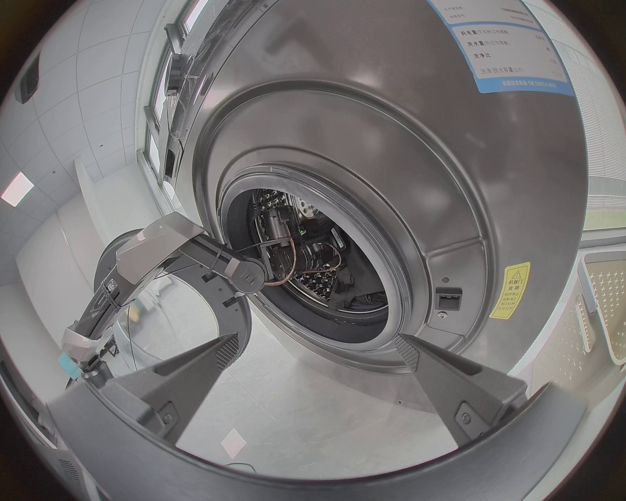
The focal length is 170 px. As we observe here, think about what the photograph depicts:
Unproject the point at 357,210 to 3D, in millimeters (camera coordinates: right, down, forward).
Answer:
(30, -28, 115)

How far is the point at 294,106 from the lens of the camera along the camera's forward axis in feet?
0.30

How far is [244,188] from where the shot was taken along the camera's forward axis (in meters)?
0.17

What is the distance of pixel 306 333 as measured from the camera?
1.119 feet

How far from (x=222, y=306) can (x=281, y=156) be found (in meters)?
0.36

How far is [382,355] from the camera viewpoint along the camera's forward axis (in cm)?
21.7

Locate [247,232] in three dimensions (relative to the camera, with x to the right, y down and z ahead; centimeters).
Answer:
(-13.1, -3.5, 32.3)

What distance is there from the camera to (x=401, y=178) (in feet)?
0.29

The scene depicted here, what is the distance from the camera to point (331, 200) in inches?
4.83

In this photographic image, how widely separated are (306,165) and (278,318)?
1.232ft

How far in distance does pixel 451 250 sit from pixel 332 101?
0.12 meters

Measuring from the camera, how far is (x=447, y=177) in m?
0.07

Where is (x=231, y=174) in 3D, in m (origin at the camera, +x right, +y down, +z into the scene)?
(-0.100, -0.092, 0.182)

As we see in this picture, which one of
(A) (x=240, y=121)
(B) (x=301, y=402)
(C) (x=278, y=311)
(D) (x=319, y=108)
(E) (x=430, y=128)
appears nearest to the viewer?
(E) (x=430, y=128)

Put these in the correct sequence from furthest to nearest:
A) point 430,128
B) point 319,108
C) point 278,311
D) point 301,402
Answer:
1. point 301,402
2. point 278,311
3. point 319,108
4. point 430,128

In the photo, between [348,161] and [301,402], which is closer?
[348,161]

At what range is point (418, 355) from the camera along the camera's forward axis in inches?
2.74

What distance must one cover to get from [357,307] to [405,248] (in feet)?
0.75

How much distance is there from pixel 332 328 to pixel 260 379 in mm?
531

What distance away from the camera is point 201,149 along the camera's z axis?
0.18 meters

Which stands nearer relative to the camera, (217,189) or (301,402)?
(217,189)

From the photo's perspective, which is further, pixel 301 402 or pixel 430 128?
pixel 301 402

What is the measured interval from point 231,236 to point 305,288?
0.643ft
